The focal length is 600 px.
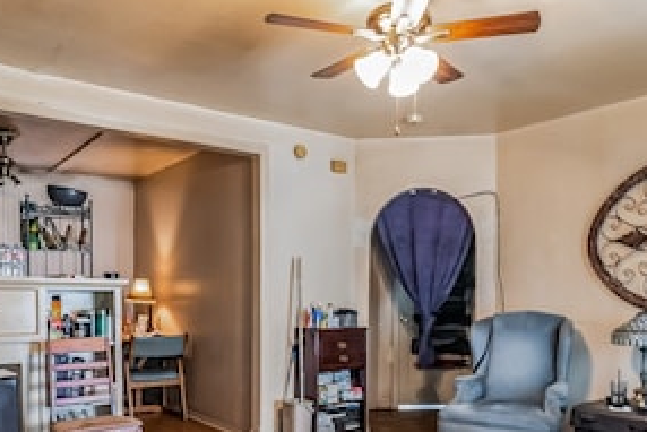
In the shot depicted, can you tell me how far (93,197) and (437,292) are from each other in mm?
3955

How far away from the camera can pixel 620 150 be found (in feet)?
13.4

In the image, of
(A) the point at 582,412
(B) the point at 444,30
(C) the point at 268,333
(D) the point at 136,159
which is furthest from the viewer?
(D) the point at 136,159

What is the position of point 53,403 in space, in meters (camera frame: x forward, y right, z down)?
(3.41, -1.61, 1.12)

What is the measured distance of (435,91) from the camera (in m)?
3.94

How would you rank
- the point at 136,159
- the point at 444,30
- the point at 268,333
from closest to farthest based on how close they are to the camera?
the point at 444,30
the point at 268,333
the point at 136,159

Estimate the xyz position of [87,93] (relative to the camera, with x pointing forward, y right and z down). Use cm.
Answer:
(385, -145, -72)

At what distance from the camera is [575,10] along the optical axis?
9.37ft

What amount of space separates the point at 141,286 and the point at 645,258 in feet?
15.5

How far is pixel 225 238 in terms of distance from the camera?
5.10 meters

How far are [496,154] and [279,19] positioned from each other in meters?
3.00

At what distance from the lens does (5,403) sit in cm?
303

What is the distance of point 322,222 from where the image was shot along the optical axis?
4915mm

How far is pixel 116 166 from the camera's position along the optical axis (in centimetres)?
629

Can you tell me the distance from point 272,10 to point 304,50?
0.48 meters

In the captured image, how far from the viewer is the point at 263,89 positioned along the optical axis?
3918mm

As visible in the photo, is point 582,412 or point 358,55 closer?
point 358,55

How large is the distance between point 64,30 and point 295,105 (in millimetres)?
1581

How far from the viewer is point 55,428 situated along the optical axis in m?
3.20

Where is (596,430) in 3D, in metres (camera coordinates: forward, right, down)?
(3.38, 1.63, 1.29)

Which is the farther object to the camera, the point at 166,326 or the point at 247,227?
the point at 166,326

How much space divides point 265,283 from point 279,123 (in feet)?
4.01

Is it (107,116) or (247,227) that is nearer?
(107,116)
